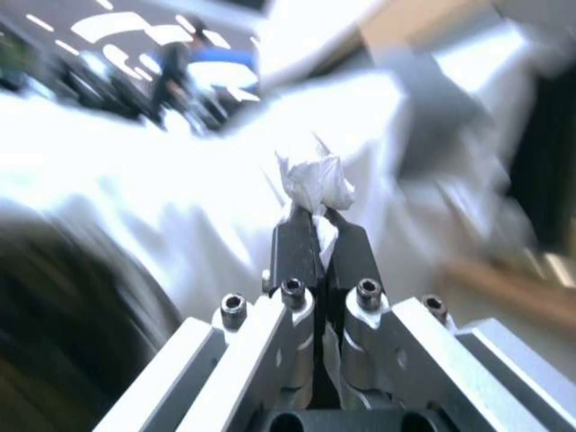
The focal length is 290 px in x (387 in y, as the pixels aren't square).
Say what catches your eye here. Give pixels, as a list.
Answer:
- crumpled white paper wad (314, 180)

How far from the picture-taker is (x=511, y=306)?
1.284 feet
